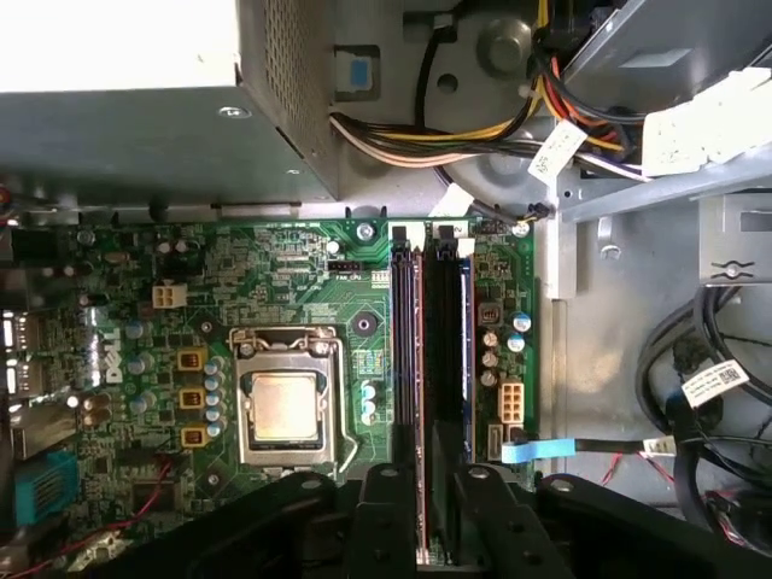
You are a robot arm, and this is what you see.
Which of the two, the square silver processor at (285, 407) or the CPU socket at (287, 367), is physically smaller?
Answer: The square silver processor
To reach the white connector at (170, 296), does the CPU socket at (287, 367) need to go left or right, judging by the image?
Answer: Left
To bring the white connector at (170, 296) over to the square silver processor at (285, 407), does the robot need to move it down or up in the image?
Answer: Down
camera frame: the location of the square silver processor at (285, 407) relative to the motherboard at (250, 355), as left/right, up/down, forward/back distances? Round it.
Answer: 1 inch right, 1 inch down, 0 inches back
